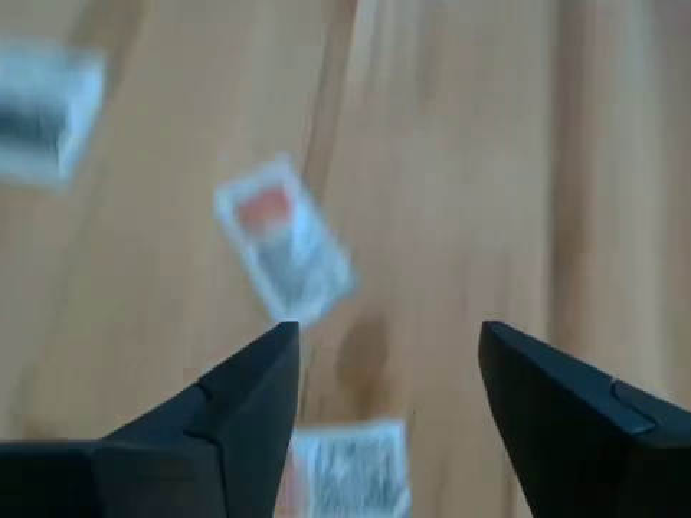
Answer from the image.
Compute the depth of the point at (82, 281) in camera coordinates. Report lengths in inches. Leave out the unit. 6.6
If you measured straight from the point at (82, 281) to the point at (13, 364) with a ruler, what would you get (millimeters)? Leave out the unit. 35
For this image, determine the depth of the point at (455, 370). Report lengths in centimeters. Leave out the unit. 15.9
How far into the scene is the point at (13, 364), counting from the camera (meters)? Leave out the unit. 0.160
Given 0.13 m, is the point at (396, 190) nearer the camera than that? No.
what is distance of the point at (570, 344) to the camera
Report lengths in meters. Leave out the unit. 0.162
